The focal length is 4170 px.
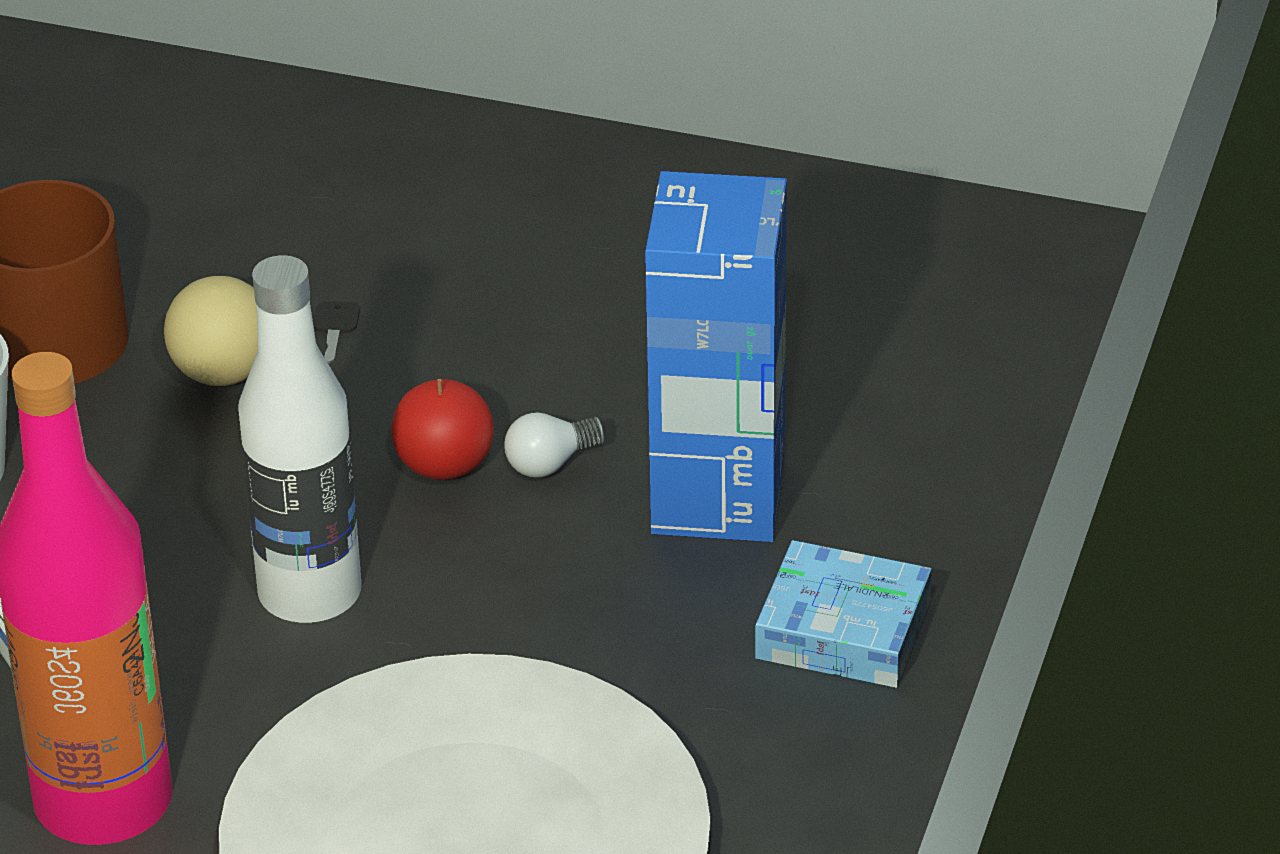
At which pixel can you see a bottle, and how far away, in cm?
(79, 628), 214.5 cm

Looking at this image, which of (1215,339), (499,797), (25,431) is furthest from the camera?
(499,797)

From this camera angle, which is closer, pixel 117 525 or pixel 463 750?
pixel 117 525

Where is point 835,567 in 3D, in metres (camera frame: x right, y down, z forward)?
(0.111, 0.080, 2.365)

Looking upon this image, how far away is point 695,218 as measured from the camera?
2.31 metres

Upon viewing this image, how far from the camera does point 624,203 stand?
2.67 metres

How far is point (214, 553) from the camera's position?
7.952ft

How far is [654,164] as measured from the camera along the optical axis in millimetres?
2701

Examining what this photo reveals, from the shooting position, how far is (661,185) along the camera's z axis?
2.34 metres

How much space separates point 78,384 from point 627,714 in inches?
17.96

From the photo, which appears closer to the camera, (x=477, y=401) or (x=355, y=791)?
(x=355, y=791)

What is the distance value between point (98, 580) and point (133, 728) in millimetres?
111

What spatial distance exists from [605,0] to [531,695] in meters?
0.56

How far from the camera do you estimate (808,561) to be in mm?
2369

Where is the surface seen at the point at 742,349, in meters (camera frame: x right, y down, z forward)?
(0.057, -0.043, 2.330)

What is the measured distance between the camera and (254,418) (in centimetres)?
229.2

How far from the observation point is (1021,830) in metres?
1.57

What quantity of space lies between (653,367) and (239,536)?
0.28m
